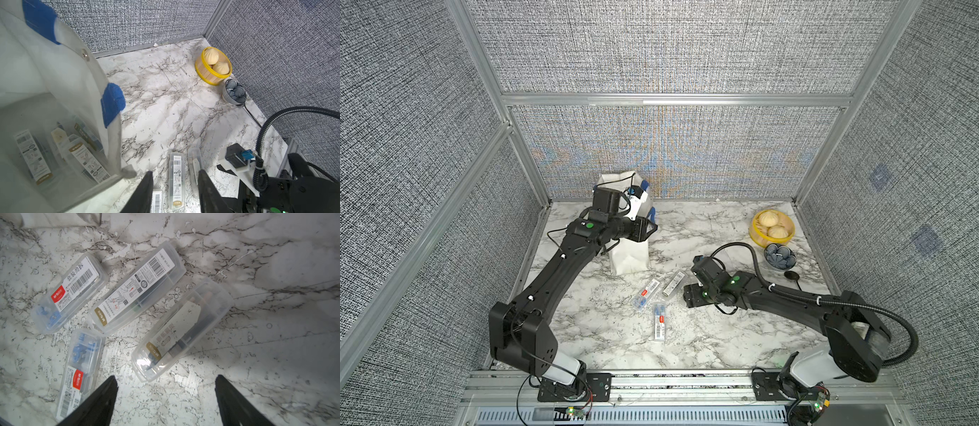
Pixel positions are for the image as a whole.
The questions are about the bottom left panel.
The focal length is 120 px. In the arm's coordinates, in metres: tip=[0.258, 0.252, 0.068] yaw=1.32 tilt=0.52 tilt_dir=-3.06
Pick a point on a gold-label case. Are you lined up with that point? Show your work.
Gold-label case: at (182, 329)
Where the gripper would land: (173, 365)
Error right in the picture ~ 0.011 m
Error up in the picture ~ 0.039 m
Picture right, in the arm's axes = (cos(yaw), sin(yaw)) = (cos(1.32), sin(1.32)) = (0.248, 0.969)
Picture up, in the arm's axes = (-sin(yaw), cos(yaw)) = (-0.969, 0.248)
Move = error right * picture right + error up * picture up = 0.011 * (0.248, 0.969) + 0.039 * (-0.969, 0.248) = (-0.035, 0.020) m
New position = tip + move = (0.258, 0.252) + (-0.035, 0.020) = (0.223, 0.272) m
Distance to move = sqrt((-0.035)**2 + 0.020**2) = 0.040 m
Lined up (within 0.02 m)? 0.040 >= 0.02, so no
